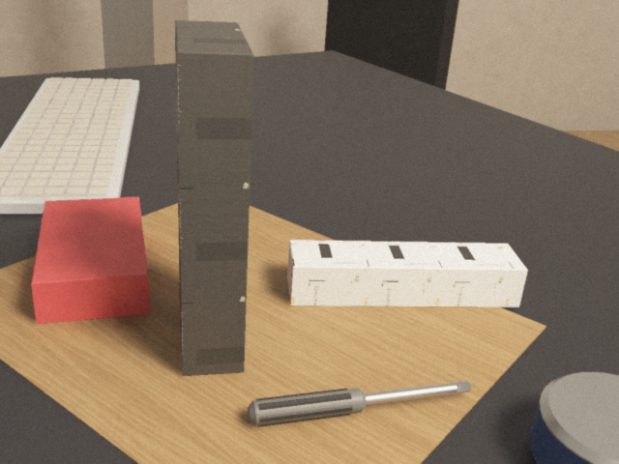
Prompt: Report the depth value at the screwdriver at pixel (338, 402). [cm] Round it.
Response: approx. 41 cm

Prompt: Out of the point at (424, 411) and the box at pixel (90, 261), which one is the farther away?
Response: the box at pixel (90, 261)

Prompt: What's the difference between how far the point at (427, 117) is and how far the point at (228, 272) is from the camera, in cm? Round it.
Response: approx. 58 cm

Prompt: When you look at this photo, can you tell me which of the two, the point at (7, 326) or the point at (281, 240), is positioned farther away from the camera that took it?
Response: the point at (281, 240)

